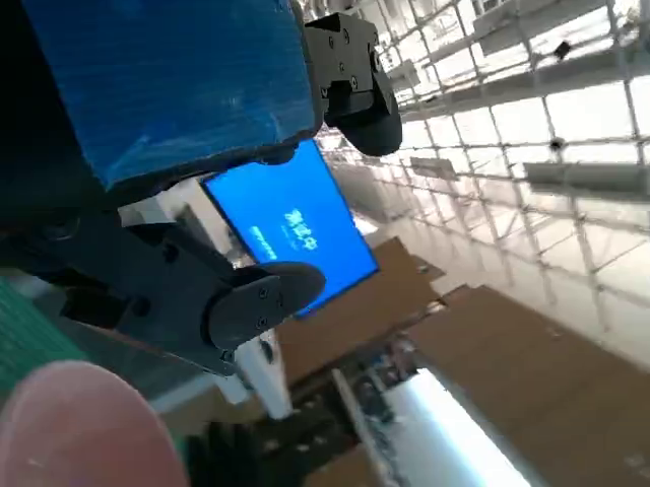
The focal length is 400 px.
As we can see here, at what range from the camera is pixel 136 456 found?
0.340m

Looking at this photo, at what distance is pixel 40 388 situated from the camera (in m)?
0.245

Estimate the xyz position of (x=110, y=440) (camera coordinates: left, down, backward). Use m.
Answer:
(0.181, 0.165, -0.334)

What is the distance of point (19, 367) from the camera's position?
0.363m

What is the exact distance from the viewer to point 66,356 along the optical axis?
0.443 metres

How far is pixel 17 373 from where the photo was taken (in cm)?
35.8

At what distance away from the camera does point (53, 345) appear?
0.428m

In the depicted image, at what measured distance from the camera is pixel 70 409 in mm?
302

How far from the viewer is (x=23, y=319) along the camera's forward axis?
1.317ft

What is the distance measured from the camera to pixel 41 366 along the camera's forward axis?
394 mm
